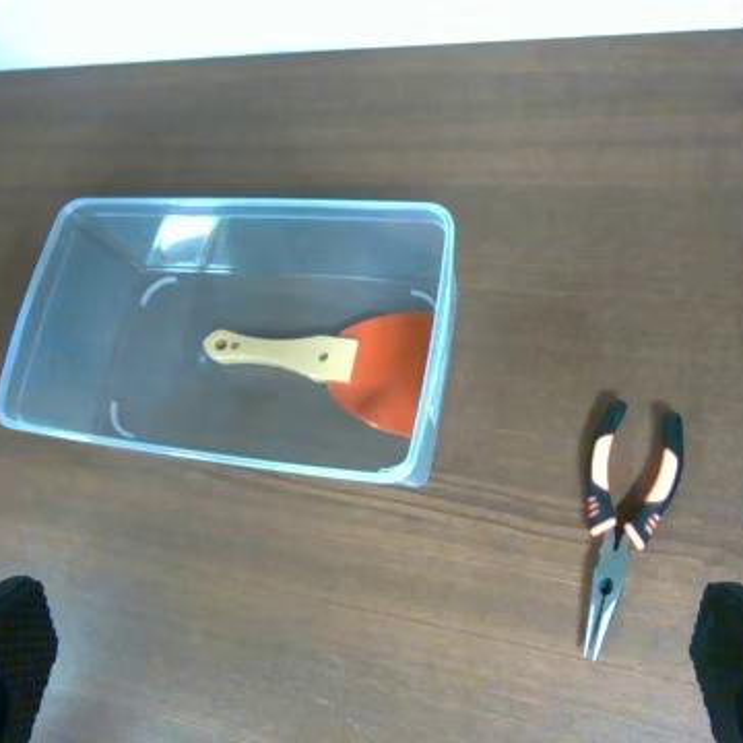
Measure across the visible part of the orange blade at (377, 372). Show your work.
Real size ≈ 8.5 cm
Edges: (368, 423), (388, 316)
Size in the image = √((388 − 368)² + (423 − 316)²) = 109 px
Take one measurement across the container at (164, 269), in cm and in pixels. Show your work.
Real size ≈ 20.5 cm
Edges: (212, 461), (244, 199)
Size in the image = √((244 − 212)² + (461 − 199)²) = 264 px
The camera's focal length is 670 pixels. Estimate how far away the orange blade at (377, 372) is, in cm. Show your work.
Distance = focal length × real size / size in the image = 670 × 8.5 / 109 = 52.2 cm
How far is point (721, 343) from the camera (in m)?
0.462
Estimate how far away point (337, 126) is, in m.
0.610
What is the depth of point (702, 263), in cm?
48.3
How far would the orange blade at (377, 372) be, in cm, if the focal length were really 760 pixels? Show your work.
Distance = focal length × real size / size in the image = 760 × 8.5 / 109 = 59.3 cm
